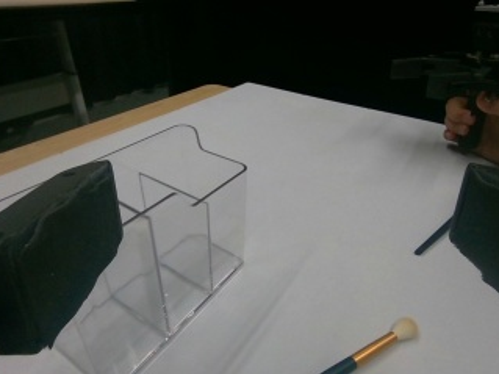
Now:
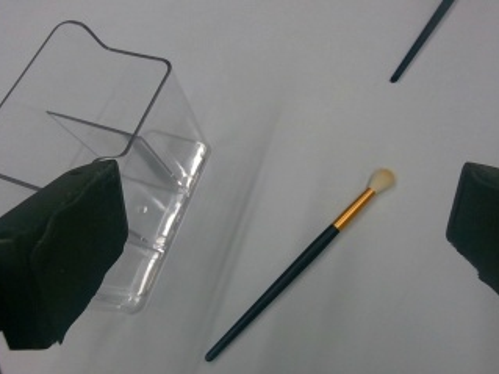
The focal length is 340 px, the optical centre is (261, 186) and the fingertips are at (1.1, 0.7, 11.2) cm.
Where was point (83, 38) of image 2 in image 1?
[190, 138]
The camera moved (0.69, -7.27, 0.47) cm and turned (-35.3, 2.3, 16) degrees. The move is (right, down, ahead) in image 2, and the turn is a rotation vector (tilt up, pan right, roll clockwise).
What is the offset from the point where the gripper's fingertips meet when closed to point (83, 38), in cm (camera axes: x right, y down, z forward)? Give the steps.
In image 1: (190, 138)
Lens distortion: small
Corrected for the turn = (190, 138) rotated by (35.3, -2.3, -16) degrees = (99, -96)
Disparity in y = -96 − 38 = -134 px
Pixels from centre = -96 − 186 = -282 px
Depth = (focal length × move down − pixels from centre × move ahead) / disparity = (340 × (-7.27) − (-282) × 0.47) / (-134) = (-2471.8 − (-132.54)) / (-134) = -2339.26 / (-134) = 17.5 cm
Right of the camera = (x − centre x) × depth / focal length = (83 − 261) × 17.5 / 340 = -9.2 cm
Down from the camera = (y − centre y) × depth / focal length = (38 − 186) × 17.5 / 340 = -7.6 cm
From the fingertips = (right, down, depth) − fingertips = (-9.2, -7.6, 17.5) − (1.1, 0.7, 11.2) = (-10.3, -8.3, 6.3) cm
Would closing now pinch that exact spot? no
